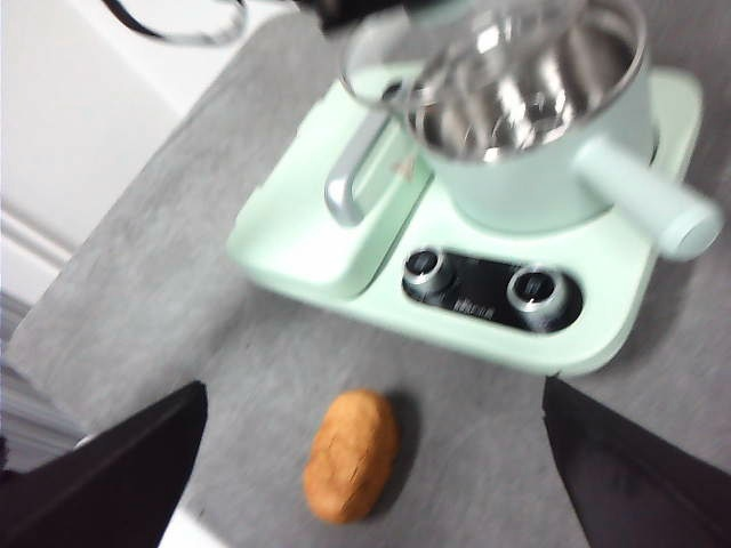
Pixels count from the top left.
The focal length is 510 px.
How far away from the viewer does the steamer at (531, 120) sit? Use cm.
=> 35.0 cm
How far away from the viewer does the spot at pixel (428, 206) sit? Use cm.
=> 42.7 cm
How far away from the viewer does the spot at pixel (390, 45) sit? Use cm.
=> 72.3 cm
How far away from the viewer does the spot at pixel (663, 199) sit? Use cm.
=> 25.6 cm
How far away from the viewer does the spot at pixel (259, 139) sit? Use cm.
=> 75.2 cm
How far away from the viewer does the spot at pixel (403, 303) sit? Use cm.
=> 38.5 cm
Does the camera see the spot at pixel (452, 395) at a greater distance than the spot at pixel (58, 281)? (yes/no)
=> no
